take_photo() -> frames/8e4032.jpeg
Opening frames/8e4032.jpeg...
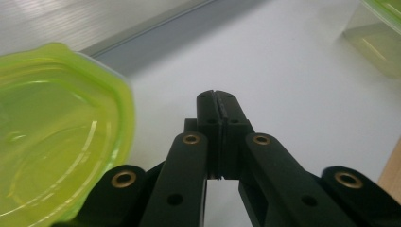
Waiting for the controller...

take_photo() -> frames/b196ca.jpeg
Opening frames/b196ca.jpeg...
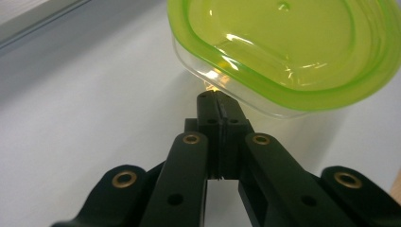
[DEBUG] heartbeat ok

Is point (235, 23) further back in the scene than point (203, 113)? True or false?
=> true
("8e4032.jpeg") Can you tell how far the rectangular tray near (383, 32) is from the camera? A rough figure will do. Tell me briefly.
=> Roughly 219 millimeters from the viewpoint.
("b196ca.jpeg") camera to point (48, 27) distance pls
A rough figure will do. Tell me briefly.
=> Approximately 153 millimeters.
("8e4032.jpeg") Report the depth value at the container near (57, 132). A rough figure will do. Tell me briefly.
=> The container near (57, 132) sits about 158 millimeters away.
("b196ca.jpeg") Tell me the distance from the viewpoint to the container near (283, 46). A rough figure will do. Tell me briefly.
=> The container near (283, 46) sits about 147 millimeters away.
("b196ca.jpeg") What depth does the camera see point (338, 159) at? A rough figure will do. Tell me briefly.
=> The depth is 131 millimeters.
